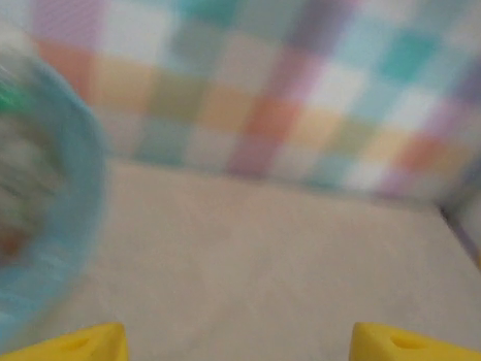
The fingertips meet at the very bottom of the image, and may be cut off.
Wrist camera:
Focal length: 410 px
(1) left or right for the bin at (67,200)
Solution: I'm going with left.
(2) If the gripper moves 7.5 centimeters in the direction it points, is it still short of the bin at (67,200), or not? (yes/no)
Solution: Yes
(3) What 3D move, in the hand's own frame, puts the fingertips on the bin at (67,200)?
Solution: You'd move 11.1 centimeters left, 5.0 centimeters down and 16.9 centimeters forward.
